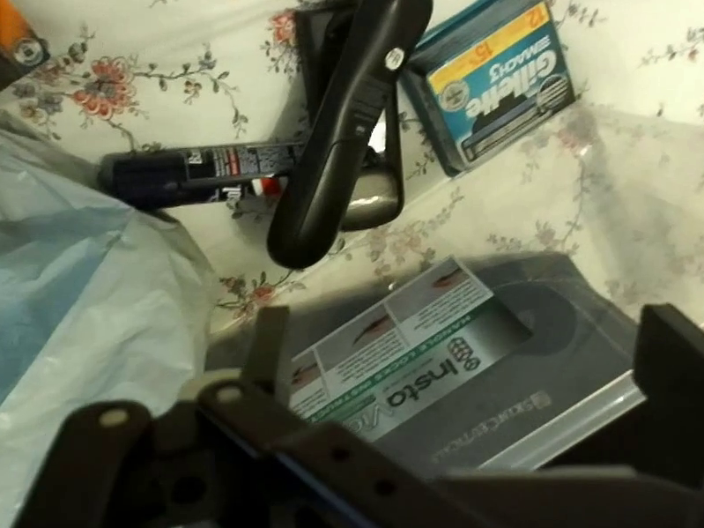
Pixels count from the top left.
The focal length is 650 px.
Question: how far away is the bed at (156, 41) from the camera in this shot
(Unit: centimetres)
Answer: The depth is 37.9 centimetres.

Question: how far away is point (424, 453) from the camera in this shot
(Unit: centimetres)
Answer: The depth is 28.4 centimetres.

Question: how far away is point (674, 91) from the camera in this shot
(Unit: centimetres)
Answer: The depth is 48.5 centimetres.

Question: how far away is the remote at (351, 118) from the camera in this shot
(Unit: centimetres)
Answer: The depth is 38.8 centimetres.

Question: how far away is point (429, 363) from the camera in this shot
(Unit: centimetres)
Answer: The depth is 32.7 centimetres.

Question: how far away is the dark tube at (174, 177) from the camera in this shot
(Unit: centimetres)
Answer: The depth is 40.0 centimetres.

